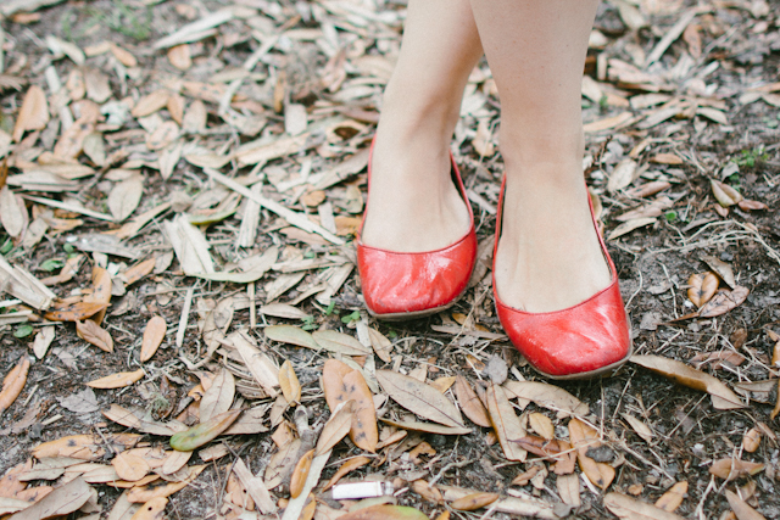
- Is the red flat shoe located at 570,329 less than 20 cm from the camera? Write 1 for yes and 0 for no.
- 0
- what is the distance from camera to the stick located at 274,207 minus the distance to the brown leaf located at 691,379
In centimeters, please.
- 16.1 cm behind.
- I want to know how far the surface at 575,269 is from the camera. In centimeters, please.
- Close to 42.8 cm.
